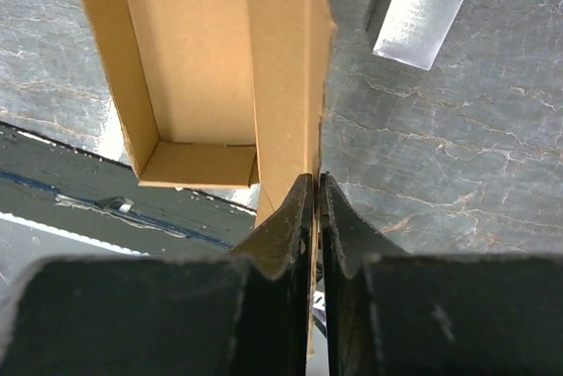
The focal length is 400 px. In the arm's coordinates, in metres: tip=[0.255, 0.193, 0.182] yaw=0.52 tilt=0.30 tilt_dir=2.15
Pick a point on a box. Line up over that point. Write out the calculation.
Box: pixel (212, 20)
Where the gripper would land: (318, 33)
Error right in the image ≈ -0.075 m
Error up in the image ≈ 0.012 m
Image right, in the arm's axes = (cos(yaw), sin(yaw)) = (cos(0.52), sin(0.52)) = (0.868, 0.497)
Image up, in the arm's axes = (-sin(yaw), cos(yaw)) = (-0.497, 0.868)
Move = error right × image right + error up × image up = -0.075 × (0.868, 0.497) + 0.012 × (-0.497, 0.868) = (-0.071, -0.027) m
Target = tip + move = (0.255, 0.193) + (-0.071, -0.027) = (0.184, 0.166) m
Distance to move = √((-0.071)² + (-0.027)²) = 0.076 m
Lined up already (within 0.02 m)? 0.076 ≥ 0.02, so no
